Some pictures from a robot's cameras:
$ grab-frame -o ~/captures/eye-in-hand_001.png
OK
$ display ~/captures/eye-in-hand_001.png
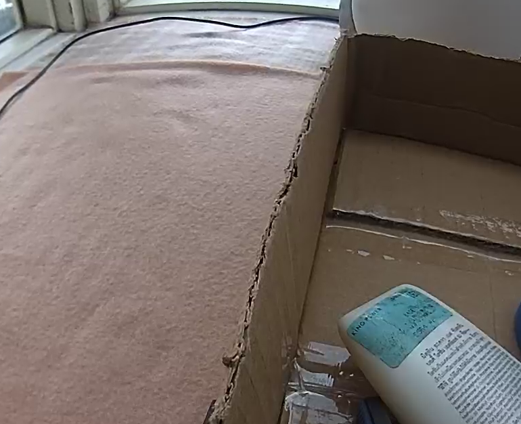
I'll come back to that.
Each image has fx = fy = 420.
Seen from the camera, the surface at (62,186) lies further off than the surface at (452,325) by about 110 millimeters.
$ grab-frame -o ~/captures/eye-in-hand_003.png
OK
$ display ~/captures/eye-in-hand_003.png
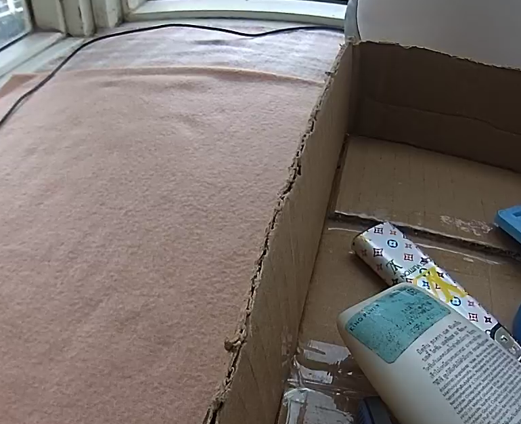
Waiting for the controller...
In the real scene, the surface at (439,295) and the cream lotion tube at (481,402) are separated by 55 millimeters, point to point.
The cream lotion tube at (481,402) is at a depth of 89 millimeters.
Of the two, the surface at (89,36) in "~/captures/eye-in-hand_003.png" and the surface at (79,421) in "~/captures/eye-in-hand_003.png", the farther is the surface at (89,36) in "~/captures/eye-in-hand_003.png".
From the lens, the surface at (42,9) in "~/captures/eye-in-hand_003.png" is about 443 millimeters away.
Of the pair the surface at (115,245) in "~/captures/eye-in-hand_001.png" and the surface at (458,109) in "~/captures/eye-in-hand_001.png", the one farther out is the surface at (458,109) in "~/captures/eye-in-hand_001.png".
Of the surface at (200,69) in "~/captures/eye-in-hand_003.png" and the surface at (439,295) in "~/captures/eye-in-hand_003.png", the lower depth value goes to the surface at (439,295) in "~/captures/eye-in-hand_003.png".
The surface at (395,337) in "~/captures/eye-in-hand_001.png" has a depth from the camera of 109 millimeters.
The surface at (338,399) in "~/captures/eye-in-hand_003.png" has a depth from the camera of 122 millimeters.
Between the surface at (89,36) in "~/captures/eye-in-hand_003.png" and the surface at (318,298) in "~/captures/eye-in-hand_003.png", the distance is 490 millimeters.
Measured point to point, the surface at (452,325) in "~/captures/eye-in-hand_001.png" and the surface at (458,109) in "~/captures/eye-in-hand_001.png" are 151 millimeters apart.
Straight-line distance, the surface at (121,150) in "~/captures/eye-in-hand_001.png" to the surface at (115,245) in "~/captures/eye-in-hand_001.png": 81 millimeters.
